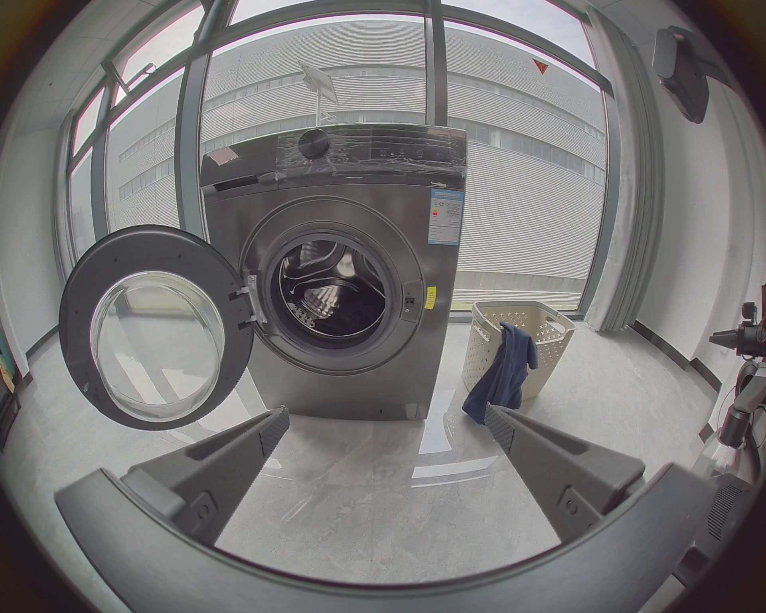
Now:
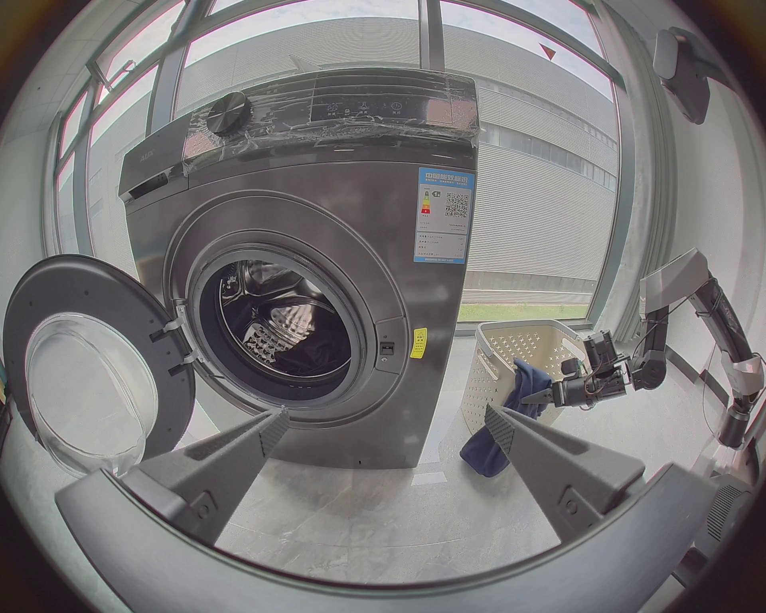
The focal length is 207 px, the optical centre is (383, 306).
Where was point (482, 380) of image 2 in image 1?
[478, 346]
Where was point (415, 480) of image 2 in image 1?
[426, 428]
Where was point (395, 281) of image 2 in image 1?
[416, 255]
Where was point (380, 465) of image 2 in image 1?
[397, 416]
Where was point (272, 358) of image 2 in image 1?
[311, 325]
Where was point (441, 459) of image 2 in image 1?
[446, 414]
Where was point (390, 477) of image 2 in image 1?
[406, 427]
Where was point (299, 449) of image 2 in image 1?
[330, 402]
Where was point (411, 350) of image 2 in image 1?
[425, 303]
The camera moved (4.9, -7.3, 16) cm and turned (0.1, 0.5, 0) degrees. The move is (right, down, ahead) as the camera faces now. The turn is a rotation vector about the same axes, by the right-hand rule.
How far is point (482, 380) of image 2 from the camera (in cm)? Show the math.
Match in image 1: (478, 346)
Lens distortion: too large to triangulate
Estimated depth ≈ 54.4 cm
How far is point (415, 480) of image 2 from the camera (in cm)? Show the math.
Match in image 1: (426, 428)
Lens distortion: too large to triangulate
Estimated depth ≈ 48.5 cm
